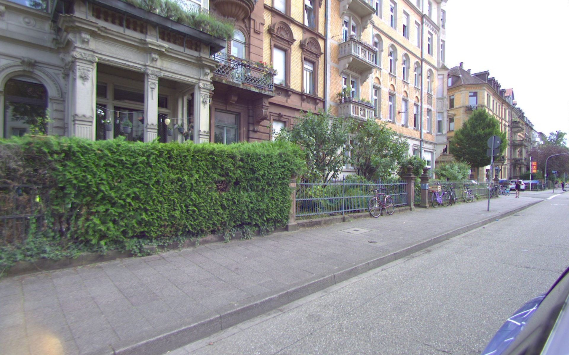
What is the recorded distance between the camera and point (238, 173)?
628 cm

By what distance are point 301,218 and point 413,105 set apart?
74.1 ft

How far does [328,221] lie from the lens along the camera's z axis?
856 cm

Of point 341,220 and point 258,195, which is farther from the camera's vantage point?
point 341,220

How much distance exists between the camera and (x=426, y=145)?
28.6 m

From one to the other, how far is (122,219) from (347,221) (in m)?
6.31

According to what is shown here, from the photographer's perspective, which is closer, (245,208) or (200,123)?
(245,208)

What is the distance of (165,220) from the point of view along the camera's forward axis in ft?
17.4

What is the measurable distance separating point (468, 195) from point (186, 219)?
727 inches

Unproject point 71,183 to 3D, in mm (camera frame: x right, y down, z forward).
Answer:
(-3124, 135, 4386)

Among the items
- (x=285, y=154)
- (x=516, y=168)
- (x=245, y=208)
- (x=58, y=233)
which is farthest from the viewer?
(x=516, y=168)

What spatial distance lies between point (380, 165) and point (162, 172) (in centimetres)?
947

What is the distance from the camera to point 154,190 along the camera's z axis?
201 inches

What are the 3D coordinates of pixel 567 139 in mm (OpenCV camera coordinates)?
(69812, -8137, 71666)

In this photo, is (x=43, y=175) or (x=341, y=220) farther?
(x=341, y=220)

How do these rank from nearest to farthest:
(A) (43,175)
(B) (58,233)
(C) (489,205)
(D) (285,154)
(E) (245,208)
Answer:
(A) (43,175) < (B) (58,233) < (E) (245,208) < (D) (285,154) < (C) (489,205)

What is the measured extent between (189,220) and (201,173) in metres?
0.90

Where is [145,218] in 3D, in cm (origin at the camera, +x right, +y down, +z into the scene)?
(-232, 74, 505)

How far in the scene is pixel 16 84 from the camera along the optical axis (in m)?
9.81

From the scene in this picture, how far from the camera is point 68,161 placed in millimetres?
4396

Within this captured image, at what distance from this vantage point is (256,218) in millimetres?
6760

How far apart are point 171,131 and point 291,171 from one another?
249 inches

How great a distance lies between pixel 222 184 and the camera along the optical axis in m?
6.16
